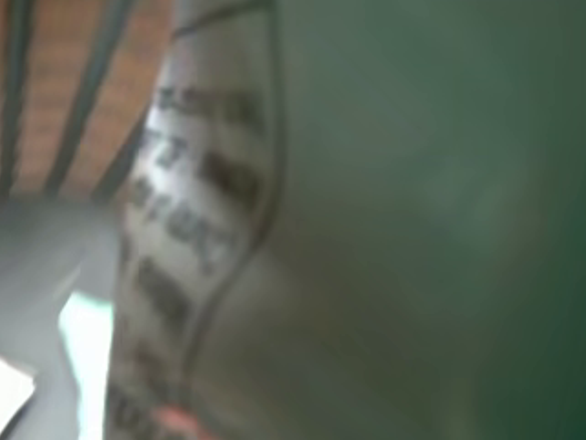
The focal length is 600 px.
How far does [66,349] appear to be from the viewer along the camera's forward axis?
31.6 centimetres

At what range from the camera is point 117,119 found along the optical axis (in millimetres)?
285

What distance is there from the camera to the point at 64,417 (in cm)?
30.6

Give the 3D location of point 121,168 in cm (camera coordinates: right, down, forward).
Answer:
(-9.1, -2.7, 31.9)

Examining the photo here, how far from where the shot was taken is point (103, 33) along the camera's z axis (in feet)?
0.789

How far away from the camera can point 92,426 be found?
0.311 metres

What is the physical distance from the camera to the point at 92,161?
0.316m

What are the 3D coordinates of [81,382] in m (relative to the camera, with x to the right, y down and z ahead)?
(-0.112, 0.086, 0.314)

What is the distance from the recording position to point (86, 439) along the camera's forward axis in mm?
307

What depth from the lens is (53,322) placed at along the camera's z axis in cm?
31.8

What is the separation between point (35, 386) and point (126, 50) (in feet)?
0.582

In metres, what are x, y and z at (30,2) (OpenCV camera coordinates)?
(-0.089, -0.074, 0.207)

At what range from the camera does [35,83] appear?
0.830 ft
